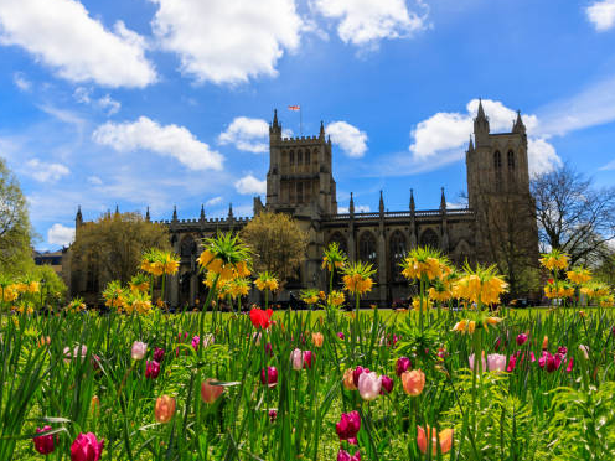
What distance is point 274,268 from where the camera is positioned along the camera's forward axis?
3946 centimetres

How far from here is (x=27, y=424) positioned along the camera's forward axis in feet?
9.25

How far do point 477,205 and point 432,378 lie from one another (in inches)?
1982

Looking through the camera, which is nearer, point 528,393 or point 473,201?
point 528,393

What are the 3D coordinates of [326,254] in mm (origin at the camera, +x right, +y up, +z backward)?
(163, -206, -4039)

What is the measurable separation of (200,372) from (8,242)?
1362 inches

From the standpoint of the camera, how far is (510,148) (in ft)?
184

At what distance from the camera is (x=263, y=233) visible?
39.7 meters

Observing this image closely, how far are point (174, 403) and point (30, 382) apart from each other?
0.85m

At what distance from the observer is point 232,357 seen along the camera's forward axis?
2.97 m

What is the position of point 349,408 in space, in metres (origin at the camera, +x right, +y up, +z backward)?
(0.26, -1.12, -3.01)

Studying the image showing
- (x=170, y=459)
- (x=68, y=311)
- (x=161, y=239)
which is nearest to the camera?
(x=170, y=459)

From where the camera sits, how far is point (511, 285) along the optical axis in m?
30.3

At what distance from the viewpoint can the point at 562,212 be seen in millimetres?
32302

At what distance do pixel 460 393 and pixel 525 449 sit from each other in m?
0.66

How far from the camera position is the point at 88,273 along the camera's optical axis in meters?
56.3

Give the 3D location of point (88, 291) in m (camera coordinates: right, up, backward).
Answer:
(-26.45, -7.42, -57.12)

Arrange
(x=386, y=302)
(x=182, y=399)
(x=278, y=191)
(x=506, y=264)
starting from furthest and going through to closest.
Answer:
(x=278, y=191) → (x=386, y=302) → (x=506, y=264) → (x=182, y=399)

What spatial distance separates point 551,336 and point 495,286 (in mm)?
2796

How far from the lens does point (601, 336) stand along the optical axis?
14.8 ft

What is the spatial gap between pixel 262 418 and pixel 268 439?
123 mm

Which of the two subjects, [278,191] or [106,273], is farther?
[278,191]

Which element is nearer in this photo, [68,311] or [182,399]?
[182,399]
